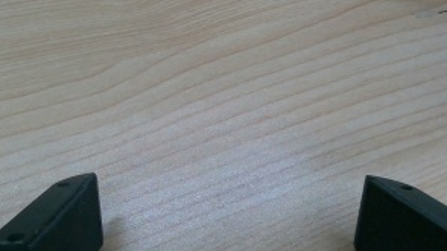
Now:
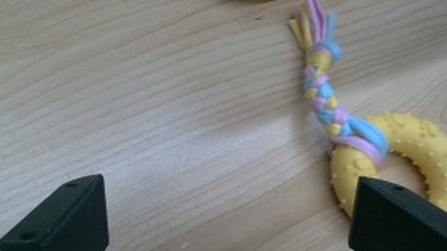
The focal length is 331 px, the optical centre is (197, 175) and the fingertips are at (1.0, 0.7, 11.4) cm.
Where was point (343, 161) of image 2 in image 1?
out of view
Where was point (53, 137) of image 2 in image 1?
[196, 146]
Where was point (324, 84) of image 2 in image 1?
out of view
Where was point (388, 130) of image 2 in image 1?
out of view
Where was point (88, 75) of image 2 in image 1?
[235, 72]
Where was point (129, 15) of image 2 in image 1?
[278, 8]
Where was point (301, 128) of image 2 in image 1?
out of view
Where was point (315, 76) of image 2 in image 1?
out of view
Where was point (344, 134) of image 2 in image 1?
out of view
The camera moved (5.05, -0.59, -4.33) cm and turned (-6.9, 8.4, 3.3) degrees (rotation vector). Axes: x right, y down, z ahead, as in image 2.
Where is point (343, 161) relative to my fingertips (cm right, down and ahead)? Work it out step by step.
Match in image 1: out of view, so can't triangulate
Depth ≈ 15.0 cm
Right of the camera = (x − centre x) × depth / focal length = (343 − 197) × 15.0 / 331 = 6.6 cm
Down from the camera = (y − centre y) × depth / focal length = (161 − 175) × 15.0 / 331 = -0.6 cm
Offset = (right, down, depth) − fingertips = (6.6, -0.6, 15.0) − (1.0, 0.7, 11.4) = (5.6, -1.3, 3.6) cm
Is that point where the fingertips would close? no
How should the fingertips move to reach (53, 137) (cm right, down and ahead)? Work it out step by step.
Match in image 1: (196, 146)
Lens distortion: small
Without the rotation = (196, 146) rotated by (6.9, -8.4, -3.3) degrees = (144, 106)
Disparity in x = 144 − 53 = 91 px
Pixels from centre = 144 − 197 = -53 px
Depth = (focal length × move right − pixels from centre × move ahead) / disparity = (331 × 5.05 − (-53) × (-4.33)) / 91 = (1671.55 − 229.49) / 91 = 1442.06 / 91 = 15.8 cm
Right of the camera = (x − centre x) × depth / focal length = (53 − 197) × 15.8 / 331 = -6.9 cm
Down from the camera = (y − centre y) × depth / focal length = (137 − 175) × 15.8 / 331 = -1.8 cm
Offset = (right, down, depth) − fingertips = (-6.9, -1.8, 15.8) − (1.0, 0.7, 11.4) = (-7.9, -2.5, 4.4) cm
Is that point where the fingertips would close? no
